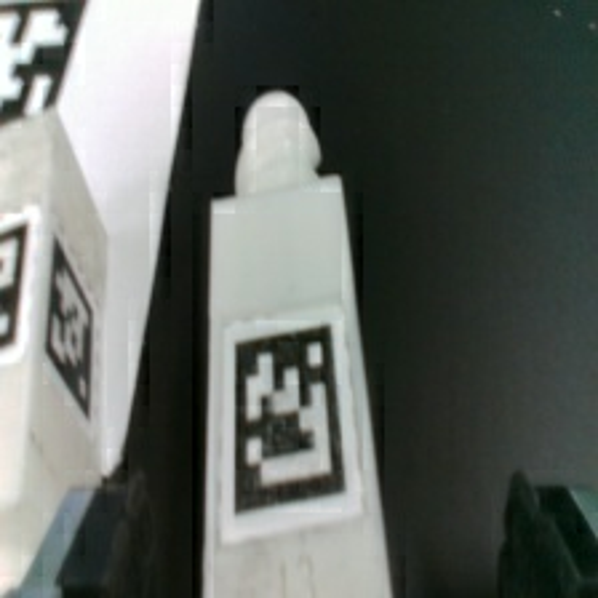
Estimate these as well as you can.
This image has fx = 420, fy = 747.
- What is the depth value of the blk-and-wht square tag near [289, 415] in cm?
- 7.8 centimeters
- Depth estimate for point [118, 41], please. Measure in cm.
- 17.0 centimeters
